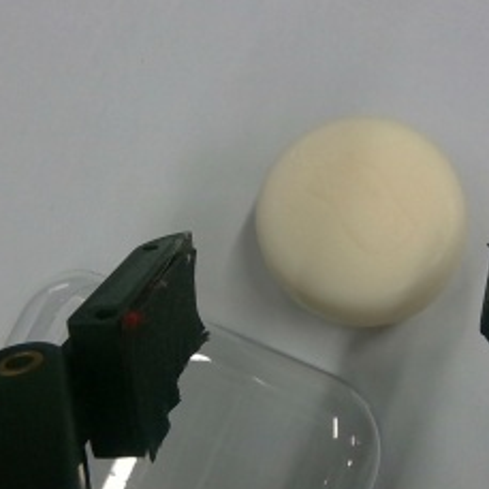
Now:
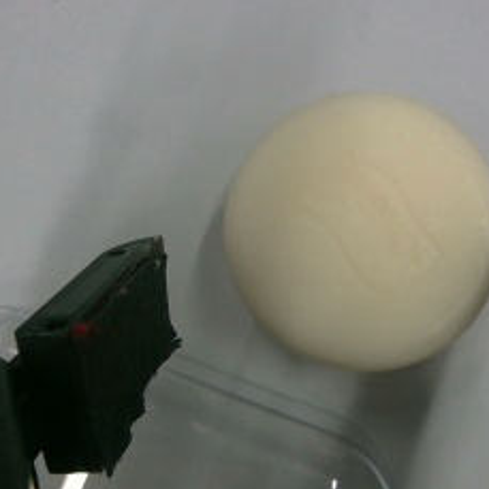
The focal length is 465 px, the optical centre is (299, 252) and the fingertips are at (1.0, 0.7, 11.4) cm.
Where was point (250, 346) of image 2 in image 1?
[276, 309]
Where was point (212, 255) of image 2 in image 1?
[250, 233]
